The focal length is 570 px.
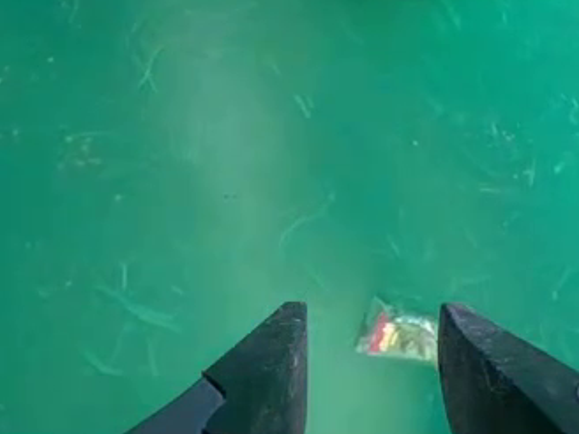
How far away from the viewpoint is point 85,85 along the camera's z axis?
1.147 feet

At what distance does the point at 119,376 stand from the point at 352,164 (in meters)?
0.196

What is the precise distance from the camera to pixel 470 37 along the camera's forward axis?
33.3 centimetres

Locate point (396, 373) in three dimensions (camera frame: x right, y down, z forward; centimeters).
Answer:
(6.7, 9.8, 35.2)

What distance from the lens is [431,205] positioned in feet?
1.123

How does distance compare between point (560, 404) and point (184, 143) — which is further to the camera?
point (184, 143)

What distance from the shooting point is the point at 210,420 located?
2.53 inches

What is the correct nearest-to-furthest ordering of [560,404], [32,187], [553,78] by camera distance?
[560,404] → [553,78] → [32,187]

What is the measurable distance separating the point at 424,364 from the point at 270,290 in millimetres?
106

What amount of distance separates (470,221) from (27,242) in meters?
0.269

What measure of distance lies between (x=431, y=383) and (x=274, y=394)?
30.6 centimetres

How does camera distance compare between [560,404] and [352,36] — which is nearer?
[560,404]

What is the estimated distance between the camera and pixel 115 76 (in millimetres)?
348

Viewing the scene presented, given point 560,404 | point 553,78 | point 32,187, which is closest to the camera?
point 560,404

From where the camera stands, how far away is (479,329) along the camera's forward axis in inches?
3.44

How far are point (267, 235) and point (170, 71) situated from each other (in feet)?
0.367

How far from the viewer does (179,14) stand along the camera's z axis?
34.3cm

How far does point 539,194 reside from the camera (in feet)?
1.109

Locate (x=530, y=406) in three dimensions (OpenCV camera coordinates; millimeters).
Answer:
(29, 23, 66)

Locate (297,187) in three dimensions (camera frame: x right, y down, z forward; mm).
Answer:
(5, -17, 347)

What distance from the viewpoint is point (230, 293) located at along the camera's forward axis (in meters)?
0.355

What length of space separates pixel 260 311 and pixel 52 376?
13.8 centimetres
